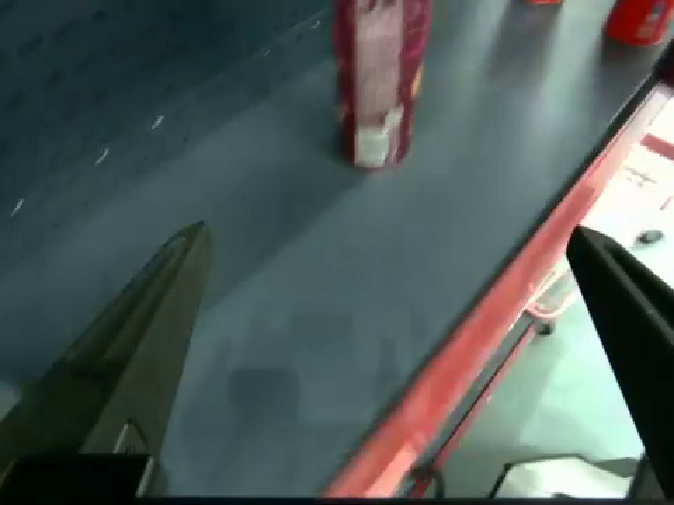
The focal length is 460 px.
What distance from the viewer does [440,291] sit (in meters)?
0.340

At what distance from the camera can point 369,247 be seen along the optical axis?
0.366m

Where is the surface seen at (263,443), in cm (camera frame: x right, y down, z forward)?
(-4.5, 11.9, 28.3)

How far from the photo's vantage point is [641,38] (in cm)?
50.8

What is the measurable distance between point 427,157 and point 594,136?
163 millimetres

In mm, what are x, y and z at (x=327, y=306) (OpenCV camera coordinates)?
(-6, 40, 338)

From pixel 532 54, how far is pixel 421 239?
303mm

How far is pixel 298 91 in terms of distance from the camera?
48.8cm

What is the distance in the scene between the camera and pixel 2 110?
310 millimetres

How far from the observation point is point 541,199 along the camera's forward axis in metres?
0.384

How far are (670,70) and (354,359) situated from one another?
1.558ft

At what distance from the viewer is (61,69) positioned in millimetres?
323

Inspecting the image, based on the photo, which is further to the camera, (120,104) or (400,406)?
(120,104)

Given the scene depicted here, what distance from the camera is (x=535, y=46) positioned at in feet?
1.717

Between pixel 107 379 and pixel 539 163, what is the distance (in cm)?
41.0

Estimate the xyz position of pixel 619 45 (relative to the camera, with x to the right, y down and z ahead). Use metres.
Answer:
(0.327, -0.239, 0.518)

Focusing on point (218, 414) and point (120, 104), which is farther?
point (120, 104)

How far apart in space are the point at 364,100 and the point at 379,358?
195 mm

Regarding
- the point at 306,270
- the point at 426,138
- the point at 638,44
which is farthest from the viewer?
the point at 638,44

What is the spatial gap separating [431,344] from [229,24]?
0.321 metres

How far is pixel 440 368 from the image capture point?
0.310 m

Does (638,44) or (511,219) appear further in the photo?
(638,44)

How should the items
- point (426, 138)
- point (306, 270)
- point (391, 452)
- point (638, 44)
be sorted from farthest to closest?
point (638, 44)
point (426, 138)
point (306, 270)
point (391, 452)
